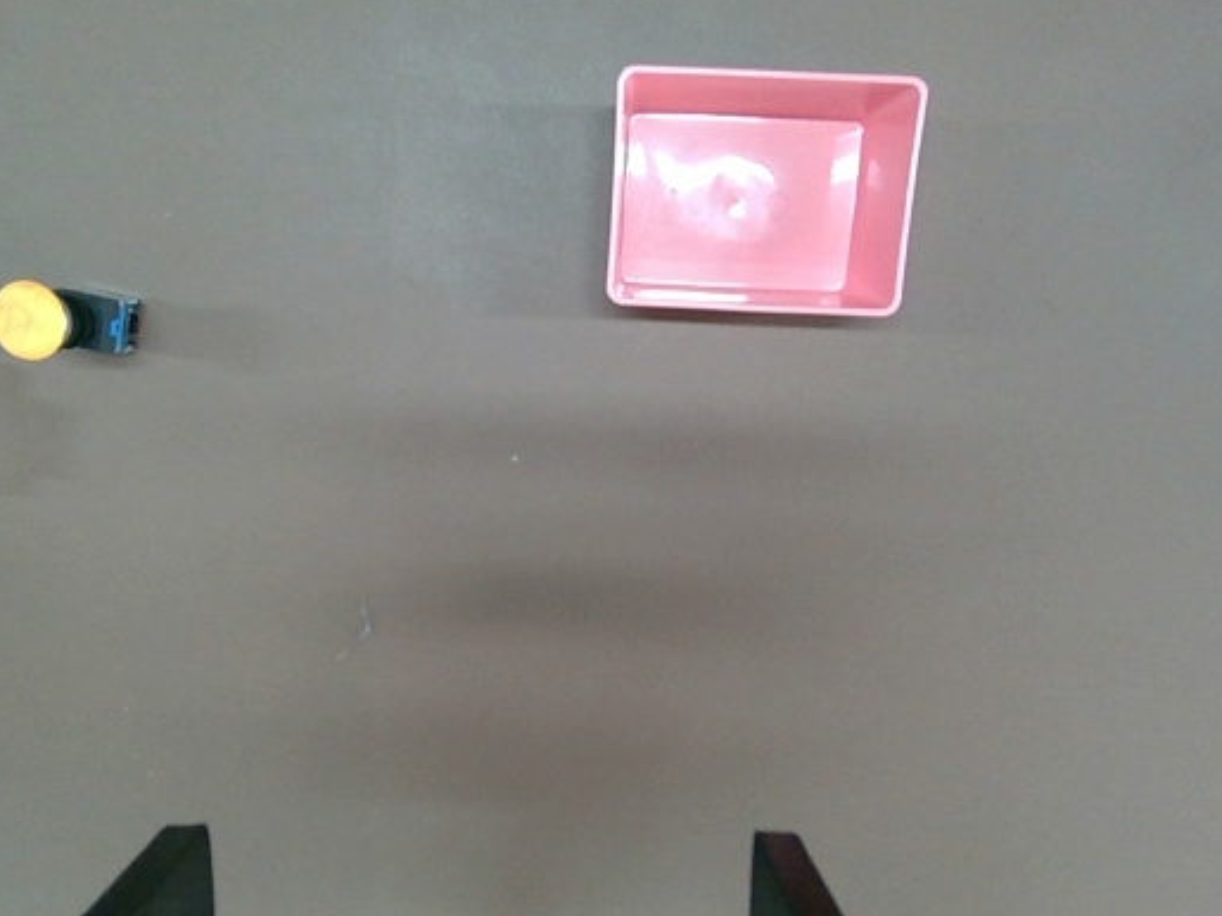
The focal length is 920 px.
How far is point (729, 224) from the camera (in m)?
0.506
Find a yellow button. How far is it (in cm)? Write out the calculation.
Pixel: (32, 321)
Endpoints: (0, 291), (58, 350)
Size in pixels = √((58 - 0)² + (350 - 291)²) = 83 px
Actual size ≈ 4.0 cm
Depth = focal length × actual size / size in pixels = 920 × 4.0 / 83 = 44.3 cm
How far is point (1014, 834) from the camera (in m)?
0.603
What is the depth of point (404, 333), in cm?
52.8
